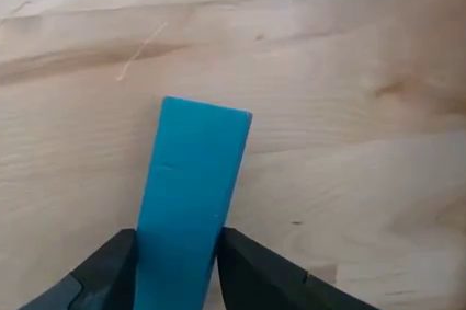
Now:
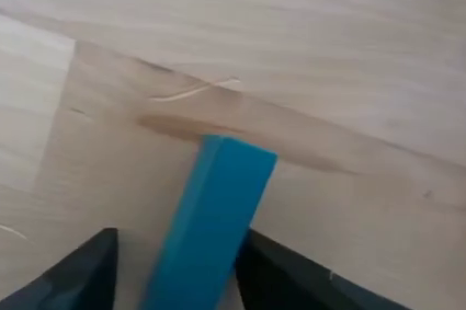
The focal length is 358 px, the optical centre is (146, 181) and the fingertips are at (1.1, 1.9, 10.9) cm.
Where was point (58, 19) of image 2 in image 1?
out of view
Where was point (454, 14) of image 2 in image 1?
out of view
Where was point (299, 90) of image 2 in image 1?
out of view
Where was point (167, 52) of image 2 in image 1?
out of view
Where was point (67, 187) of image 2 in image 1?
out of view
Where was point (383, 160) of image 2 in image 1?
[205, 22]
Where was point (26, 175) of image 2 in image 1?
out of view
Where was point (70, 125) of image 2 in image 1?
out of view
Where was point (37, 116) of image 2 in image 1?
out of view
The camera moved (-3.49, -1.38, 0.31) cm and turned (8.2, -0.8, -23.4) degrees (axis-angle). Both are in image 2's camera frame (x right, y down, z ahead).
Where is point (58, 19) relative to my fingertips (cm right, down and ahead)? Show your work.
Match in image 1: out of view, so can't triangulate
Depth by eye ≈ 9.3 cm
Right of the camera = (x - centre x) * depth / focal length = (58 - 146) * 9.3 / 358 = -2.3 cm
Down from the camera = (y - centre y) * depth / focal length = (19 - 181) * 9.3 / 358 = -4.2 cm
From the fingertips = (right, down, depth) - fingertips = (-2.3, -4.2, 9.3) - (1.1, 1.9, 10.9) = (-3.4, -6.1, -1.6) cm
Is that point where the fingertips would close? no
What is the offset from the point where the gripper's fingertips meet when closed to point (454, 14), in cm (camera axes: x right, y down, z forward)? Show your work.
Match in image 1: out of view, so can't triangulate
Depth by eye ≈ 9.1 cm
Right of the camera ≈ 8.0 cm
Down from the camera ≈ -4.3 cm
From the fingertips = (right, down, depth) - fingertips = (8.0, -4.3, 9.1) - (1.1, 1.9, 10.9) = (6.9, -6.2, -1.8) cm
Is that point where the fingertips would close? no
